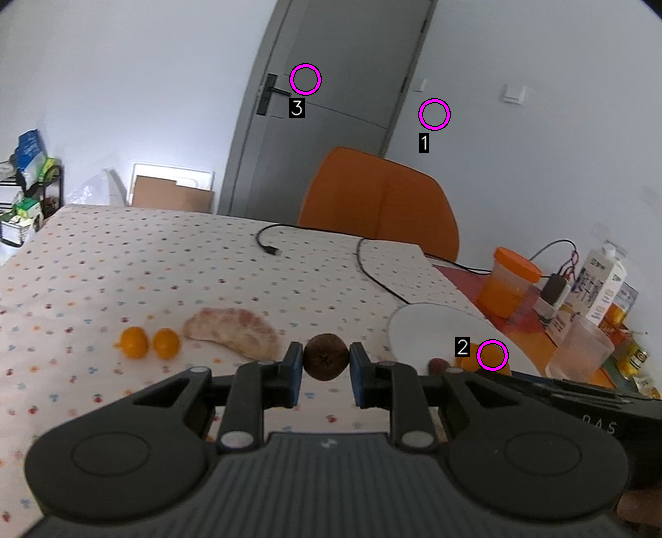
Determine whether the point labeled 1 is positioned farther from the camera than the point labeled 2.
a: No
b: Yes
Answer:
b
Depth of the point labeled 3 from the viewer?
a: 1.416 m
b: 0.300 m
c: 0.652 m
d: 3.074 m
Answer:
a
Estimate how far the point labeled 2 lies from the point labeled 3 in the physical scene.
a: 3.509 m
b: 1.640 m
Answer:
b
